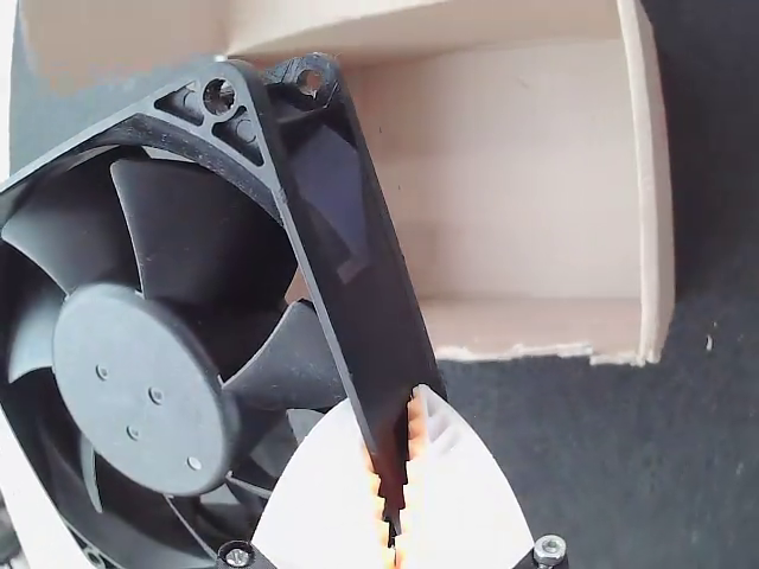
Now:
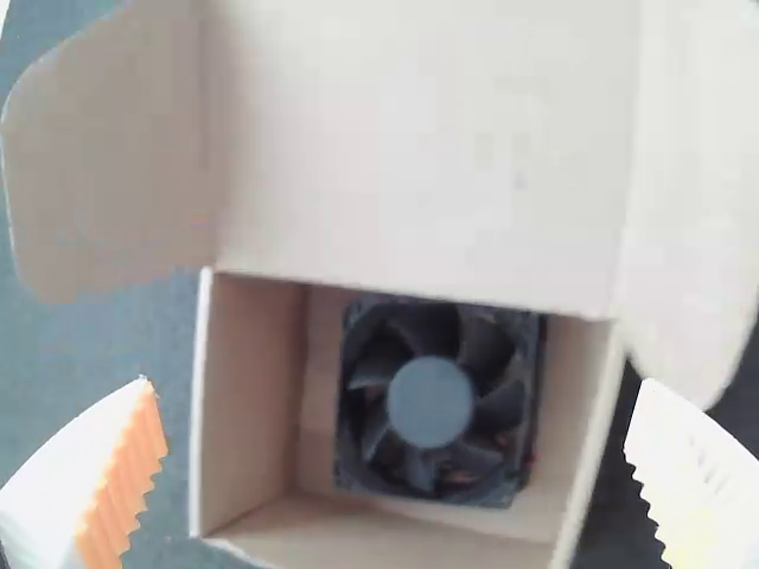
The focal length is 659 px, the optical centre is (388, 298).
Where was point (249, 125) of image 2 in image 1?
out of view
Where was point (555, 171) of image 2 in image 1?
out of view
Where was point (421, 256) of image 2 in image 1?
out of view
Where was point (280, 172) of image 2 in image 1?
out of view
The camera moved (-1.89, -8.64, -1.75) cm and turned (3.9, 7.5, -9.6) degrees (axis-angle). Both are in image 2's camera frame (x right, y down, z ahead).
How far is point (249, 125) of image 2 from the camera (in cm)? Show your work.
Same point in image 1: out of view, so can't triangulate
Depth ≈ 23.6 cm
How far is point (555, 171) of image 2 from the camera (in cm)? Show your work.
Same point in image 1: out of view, so can't triangulate
Depth ≈ 20.0 cm
